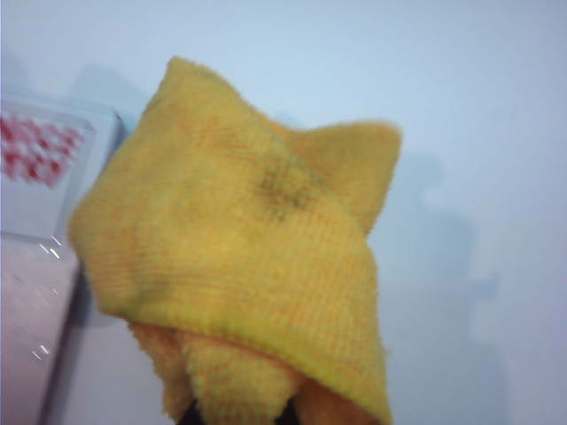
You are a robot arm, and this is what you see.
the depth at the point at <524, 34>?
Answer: 333 millimetres
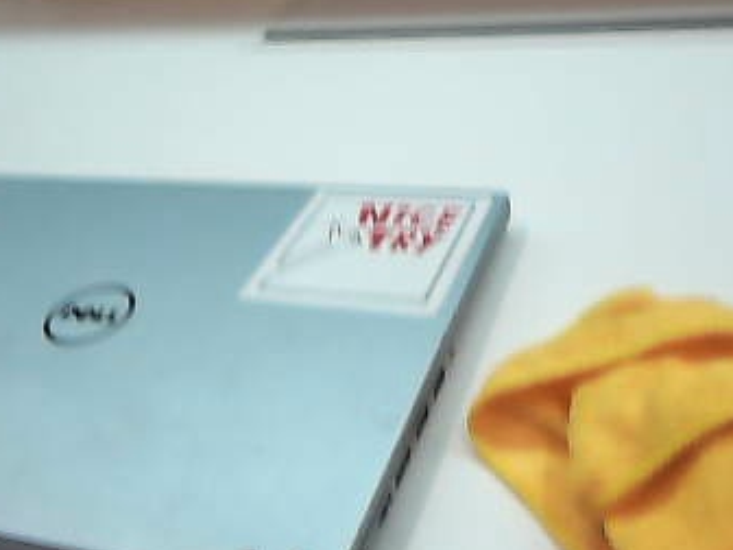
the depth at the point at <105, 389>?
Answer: 393 millimetres
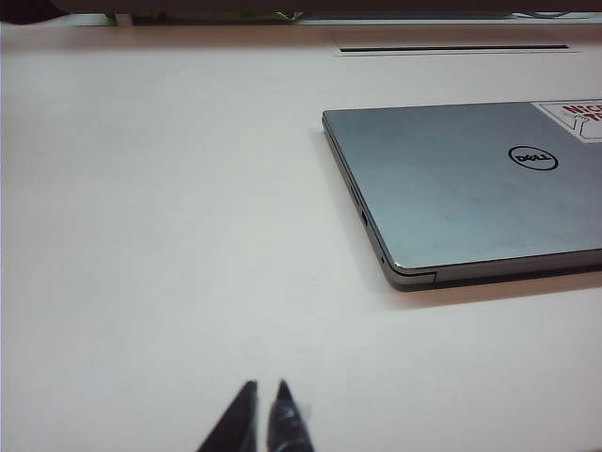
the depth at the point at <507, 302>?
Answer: 271 millimetres
